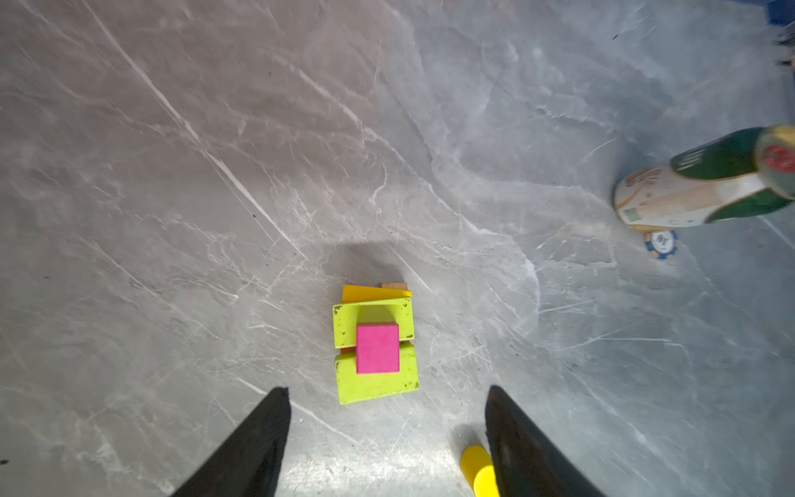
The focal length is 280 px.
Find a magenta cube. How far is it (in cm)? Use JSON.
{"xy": [379, 335], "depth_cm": 19.5}
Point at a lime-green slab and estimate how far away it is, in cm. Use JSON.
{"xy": [393, 309], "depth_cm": 21.3}
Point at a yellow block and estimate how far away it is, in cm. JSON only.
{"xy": [354, 294], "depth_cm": 23.9}
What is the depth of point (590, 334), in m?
0.295
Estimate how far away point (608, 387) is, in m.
0.290
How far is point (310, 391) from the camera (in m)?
0.255
